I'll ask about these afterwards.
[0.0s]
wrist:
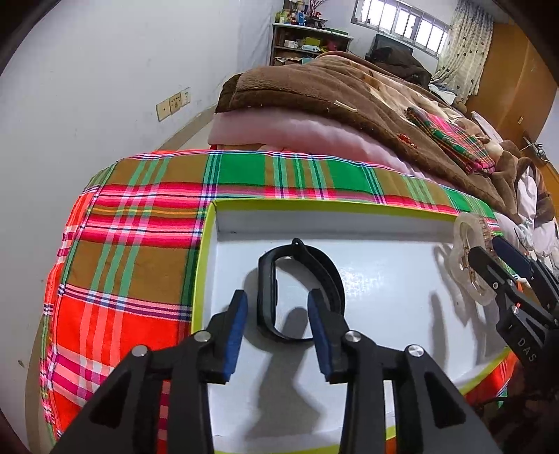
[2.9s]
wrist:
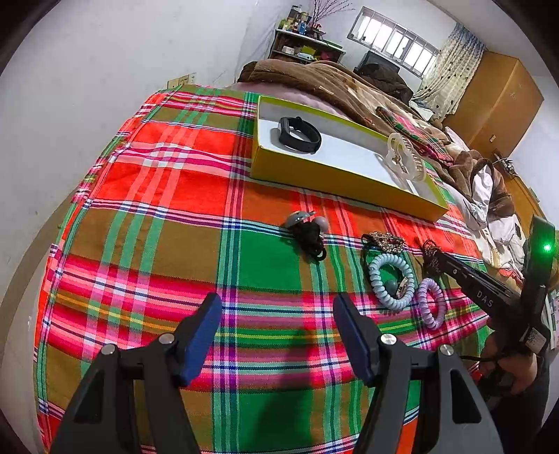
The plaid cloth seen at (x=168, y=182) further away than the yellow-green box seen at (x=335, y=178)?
no
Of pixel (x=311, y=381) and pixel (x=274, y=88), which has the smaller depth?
pixel (x=311, y=381)
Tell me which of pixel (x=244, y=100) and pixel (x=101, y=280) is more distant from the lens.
pixel (x=244, y=100)
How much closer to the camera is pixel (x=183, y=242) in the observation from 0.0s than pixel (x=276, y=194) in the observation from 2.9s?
3.6 cm
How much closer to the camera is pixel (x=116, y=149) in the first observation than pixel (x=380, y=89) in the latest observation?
99.1 cm
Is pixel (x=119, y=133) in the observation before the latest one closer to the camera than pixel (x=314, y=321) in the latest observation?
no
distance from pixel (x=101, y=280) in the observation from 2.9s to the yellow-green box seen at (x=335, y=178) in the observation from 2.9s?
roughly 20.6 cm
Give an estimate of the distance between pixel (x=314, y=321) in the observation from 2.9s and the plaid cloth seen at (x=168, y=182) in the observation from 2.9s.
roughly 15.5 cm
